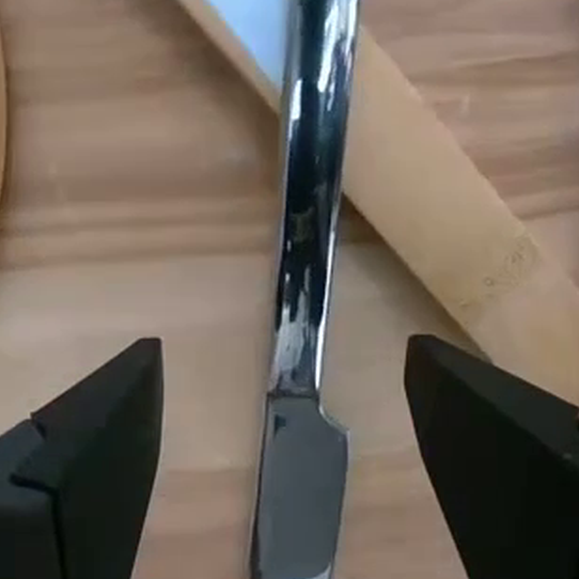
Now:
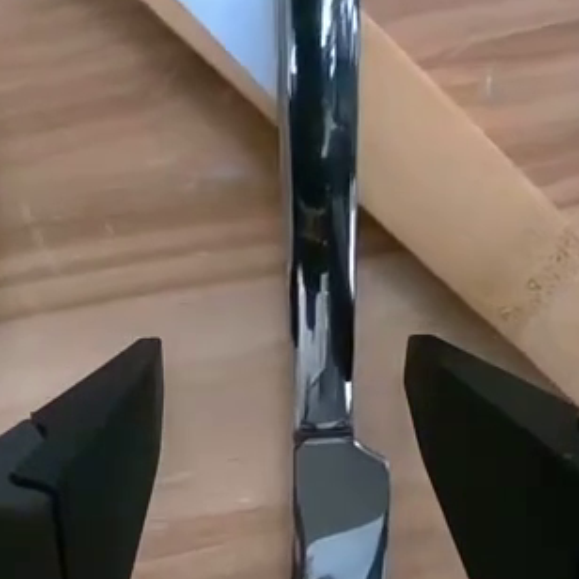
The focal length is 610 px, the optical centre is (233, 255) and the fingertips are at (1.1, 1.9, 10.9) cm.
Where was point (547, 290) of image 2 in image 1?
[501, 288]
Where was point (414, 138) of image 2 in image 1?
[398, 141]
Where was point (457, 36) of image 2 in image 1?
[444, 59]
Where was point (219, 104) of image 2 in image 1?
[233, 93]
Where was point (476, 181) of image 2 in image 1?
[448, 187]
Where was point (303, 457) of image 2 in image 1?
[272, 422]
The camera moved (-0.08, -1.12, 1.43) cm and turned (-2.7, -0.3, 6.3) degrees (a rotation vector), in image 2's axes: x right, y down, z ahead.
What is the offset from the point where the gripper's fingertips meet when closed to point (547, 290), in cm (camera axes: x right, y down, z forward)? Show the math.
In image 1: (501, 288)
Lens distortion: small
Without the rotation = (501, 288) rotated by (2.7, 0.3, -6.3) degrees = (505, 229)
Parallax in y = 229 - 290 = -61 px
Pixels from centre = 229 - 255 = -26 px
Depth = (focal length * move down - pixels from centre * move ahead) / parallax = (610 * (-1.12) - (-26) * 1.43) / (-61) = (-683.2 - (-37.18)) / (-61) = -646.02 / (-61) = 10.6 cm
Right of the camera = (x - centre x) * depth / focal length = (547 - 233) * 10.6 / 610 = 5.5 cm
Down from the camera = (y - centre y) * depth / focal length = (290 - 255) * 10.6 / 610 = 0.6 cm
From the fingertips = (right, down, depth) - fingertips = (5.5, 0.6, 10.6) - (1.1, 1.9, 10.9) = (4.4, -1.3, -0.3) cm
Is that point where the fingertips would close? maybe
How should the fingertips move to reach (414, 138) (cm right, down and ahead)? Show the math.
In image 1: (398, 141)
Lens distortion: small
Without the rotation = (398, 141) rotated by (2.7, 0.3, -6.3) degrees = (388, 93)
Parallax in y = 93 - 138 = -45 px
Pixels from centre = 93 - 255 = -162 px
Depth = (focal length * move down - pixels from centre * move ahead) / parallax = (610 * (-1.12) - (-162) * 1.43) / (-45) = (-683.2 - (-231.66)) / (-45) = -451.54 / (-45) = 10.0 cm
Right of the camera = (x - centre x) * depth / focal length = (414 - 233) * 10.0 / 610 = 3.0 cm
Down from the camera = (y - centre y) * depth / focal length = (138 - 255) * 10.0 / 610 = -1.9 cm
From the fingertips = (right, down, depth) - fingertips = (3.0, -1.9, 10.0) - (1.1, 1.9, 10.9) = (1.9, -3.8, -0.9) cm
Is that point where the fingertips would close? no
